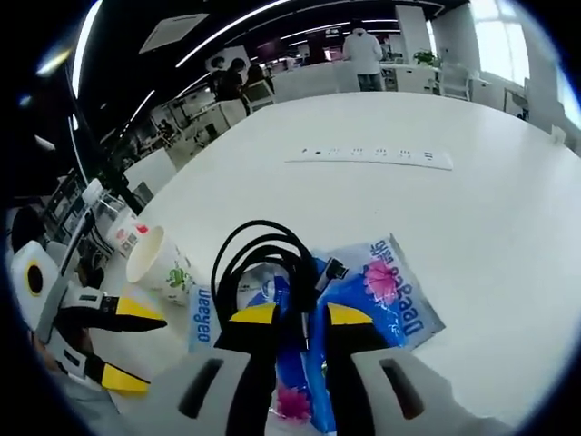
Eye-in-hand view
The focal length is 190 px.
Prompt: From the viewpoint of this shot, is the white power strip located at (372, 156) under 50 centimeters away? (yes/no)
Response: Yes.

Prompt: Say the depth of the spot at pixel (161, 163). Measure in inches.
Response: The depth is 59.1 inches.

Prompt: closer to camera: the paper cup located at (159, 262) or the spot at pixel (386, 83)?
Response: The paper cup located at (159, 262) is closer.

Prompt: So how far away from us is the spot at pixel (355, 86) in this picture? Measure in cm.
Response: Estimated at 74.0 centimeters.

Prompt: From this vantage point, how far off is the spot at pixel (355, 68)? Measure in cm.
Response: That's 68.5 centimeters.

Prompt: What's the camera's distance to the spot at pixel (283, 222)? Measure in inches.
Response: About 9.4 inches.

